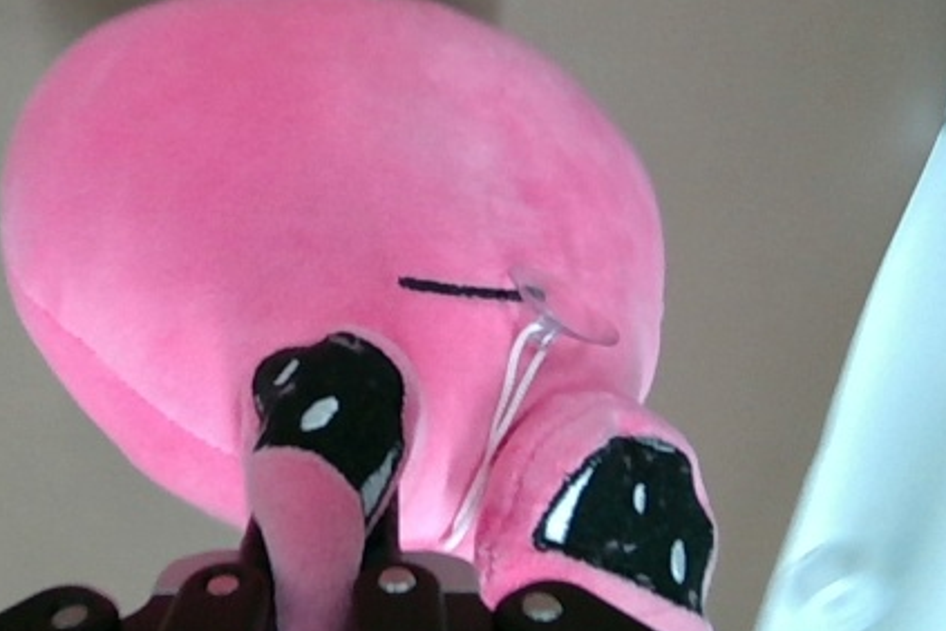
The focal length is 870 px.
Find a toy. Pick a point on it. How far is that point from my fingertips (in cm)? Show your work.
Where the fingertips would meet: at (330, 513), depth ≈ 16.4 cm
Toy: at (334, 249), depth ≈ 27.1 cm
Ahead = object depth - fingertip depth = 27.1 - 16.4 = 10.7 cm
Right of the fingertips ≈ -0.6 cm
Down from the fingertips ≈ -4.4 cm
Total distance = sqrt(ahead^2 + right^2 + down^2) = sqrt(10.7^2 + (-0.6)^2 + (-4.4)^2) = 11.6 cm
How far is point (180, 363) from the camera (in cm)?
26.7
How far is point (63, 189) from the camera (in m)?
0.29
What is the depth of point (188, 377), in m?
0.27
